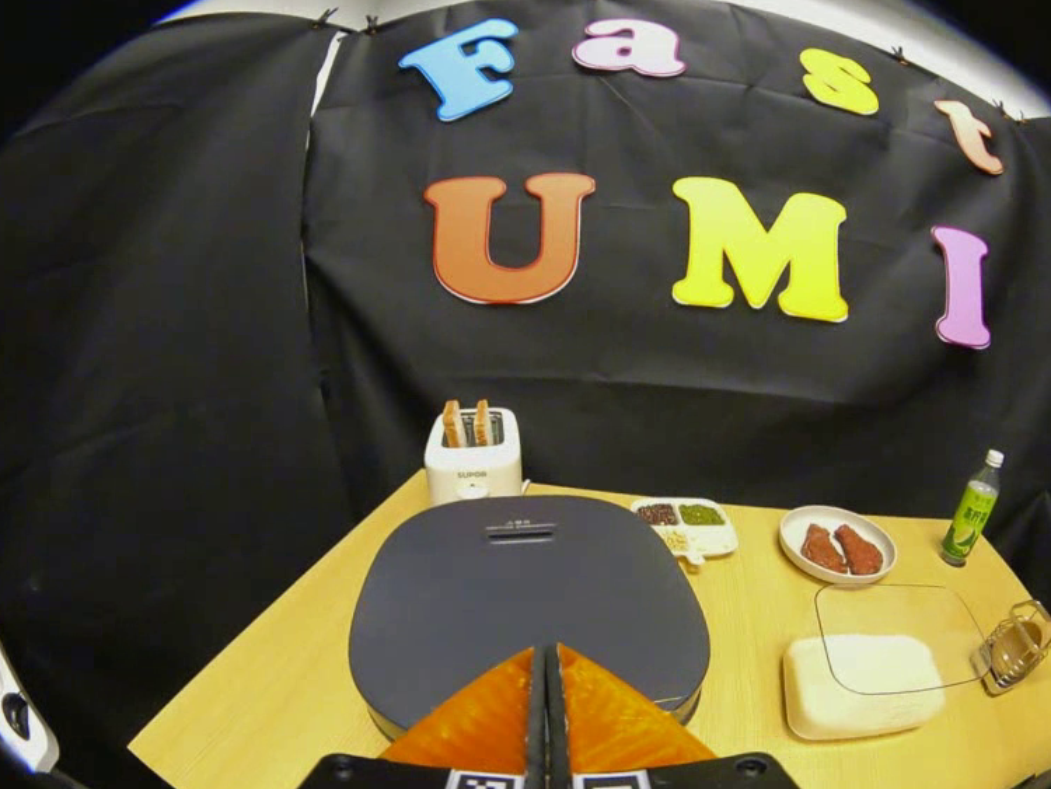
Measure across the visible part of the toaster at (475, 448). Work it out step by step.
Physical span ≈ 12.4 cm
Edges: (424, 455), (520, 443)
Span in pixels = √((520 − 424)² + (455 − 443)²) = 97 px
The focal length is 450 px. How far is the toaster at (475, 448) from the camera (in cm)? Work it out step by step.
Distance from the camera = focal length × physical span ÷ span in pixels = 450 × 12.4 ÷ 97 = 57.5 cm
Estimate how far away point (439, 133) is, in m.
0.617
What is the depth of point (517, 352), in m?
0.796
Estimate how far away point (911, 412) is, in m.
0.719
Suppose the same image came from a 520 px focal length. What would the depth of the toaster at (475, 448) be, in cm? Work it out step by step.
Distance from the camera = focal length × physical span ÷ span in pixels = 520 × 12.4 ÷ 97 = 66.5 cm
